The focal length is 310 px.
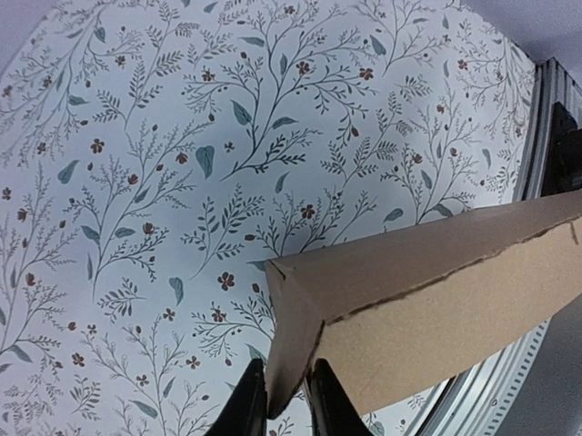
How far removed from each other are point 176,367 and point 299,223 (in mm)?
195

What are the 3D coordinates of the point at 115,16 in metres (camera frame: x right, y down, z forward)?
(-0.222, -0.254, 0.302)

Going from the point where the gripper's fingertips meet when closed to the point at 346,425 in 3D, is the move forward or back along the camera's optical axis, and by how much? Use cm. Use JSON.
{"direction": "back", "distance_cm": 3.5}

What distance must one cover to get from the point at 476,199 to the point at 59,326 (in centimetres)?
51.0

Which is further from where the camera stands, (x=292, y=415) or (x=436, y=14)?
(x=436, y=14)

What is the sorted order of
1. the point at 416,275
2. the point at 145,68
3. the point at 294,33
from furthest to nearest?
the point at 294,33 → the point at 145,68 → the point at 416,275

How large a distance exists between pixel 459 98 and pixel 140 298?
1.473ft

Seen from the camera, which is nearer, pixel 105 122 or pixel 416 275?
pixel 416 275

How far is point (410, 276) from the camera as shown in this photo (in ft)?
0.40

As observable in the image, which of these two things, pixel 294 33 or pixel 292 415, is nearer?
pixel 292 415

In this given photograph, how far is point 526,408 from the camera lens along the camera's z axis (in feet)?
1.05

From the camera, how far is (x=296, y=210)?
0.31 meters

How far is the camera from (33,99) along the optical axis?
278 mm

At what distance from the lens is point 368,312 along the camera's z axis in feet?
0.35

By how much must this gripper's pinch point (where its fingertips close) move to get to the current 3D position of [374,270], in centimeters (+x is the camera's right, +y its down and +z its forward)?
(4.0, -2.6, 4.8)

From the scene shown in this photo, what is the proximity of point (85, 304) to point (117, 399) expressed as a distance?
111 millimetres

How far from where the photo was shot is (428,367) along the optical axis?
0.388ft

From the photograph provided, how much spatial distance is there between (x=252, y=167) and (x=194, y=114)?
85 mm

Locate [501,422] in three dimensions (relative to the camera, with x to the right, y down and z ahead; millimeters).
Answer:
(319, 314, 313)

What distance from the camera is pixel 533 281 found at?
0.13 m

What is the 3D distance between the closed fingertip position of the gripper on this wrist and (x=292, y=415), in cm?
25.3

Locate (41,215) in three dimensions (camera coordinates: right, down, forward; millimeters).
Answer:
(-275, 3, 270)

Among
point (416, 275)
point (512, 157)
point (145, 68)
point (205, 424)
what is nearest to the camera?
point (416, 275)

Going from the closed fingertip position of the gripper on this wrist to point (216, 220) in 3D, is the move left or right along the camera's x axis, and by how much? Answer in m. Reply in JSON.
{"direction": "left", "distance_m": 0.070}

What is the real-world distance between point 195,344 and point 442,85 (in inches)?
16.65

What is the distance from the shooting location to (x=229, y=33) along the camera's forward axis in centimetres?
31.7

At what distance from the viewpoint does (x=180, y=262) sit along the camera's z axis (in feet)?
0.94
